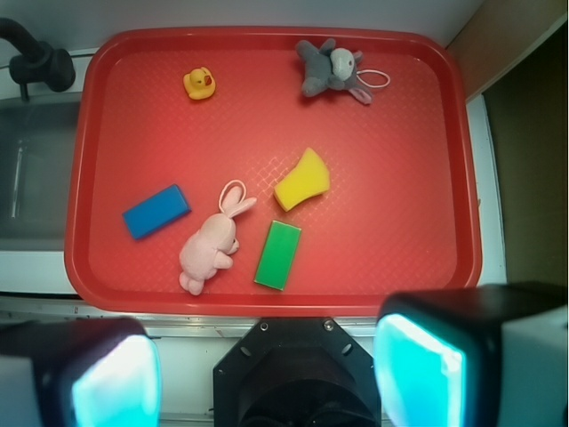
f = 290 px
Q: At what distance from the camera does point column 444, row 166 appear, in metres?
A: ~0.284 m.
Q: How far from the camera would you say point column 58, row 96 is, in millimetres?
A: ~306 mm.
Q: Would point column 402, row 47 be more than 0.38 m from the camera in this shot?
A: No.
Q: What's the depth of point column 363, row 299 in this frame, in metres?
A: ~0.263 m.
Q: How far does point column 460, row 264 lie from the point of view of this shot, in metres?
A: ~0.270 m.
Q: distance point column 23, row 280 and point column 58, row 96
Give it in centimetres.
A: ~20.1 cm.
